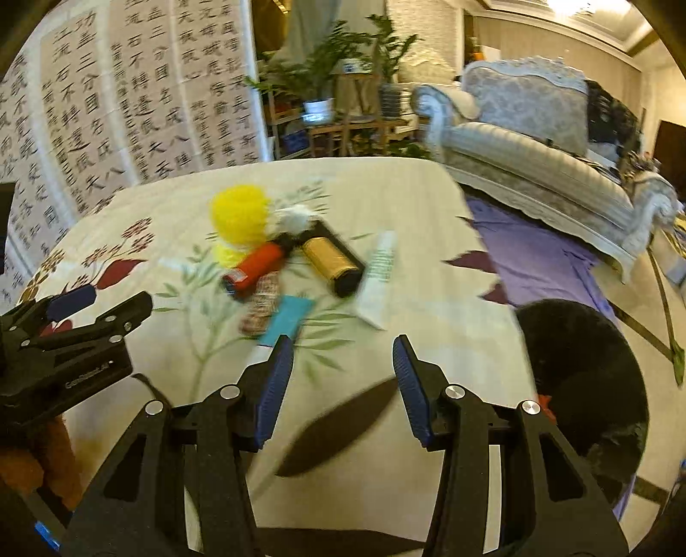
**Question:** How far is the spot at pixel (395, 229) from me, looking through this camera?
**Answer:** The depth is 24.6 cm.

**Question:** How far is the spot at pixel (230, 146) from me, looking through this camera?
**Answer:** The depth is 100.4 cm.

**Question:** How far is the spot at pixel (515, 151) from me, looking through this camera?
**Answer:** The depth is 113.6 cm.

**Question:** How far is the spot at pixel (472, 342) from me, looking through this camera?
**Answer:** The depth is 15.3 cm.

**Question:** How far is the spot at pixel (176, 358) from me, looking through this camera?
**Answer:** The depth is 15.5 cm.

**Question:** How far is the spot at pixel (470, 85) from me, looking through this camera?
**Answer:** The depth is 155.4 cm.

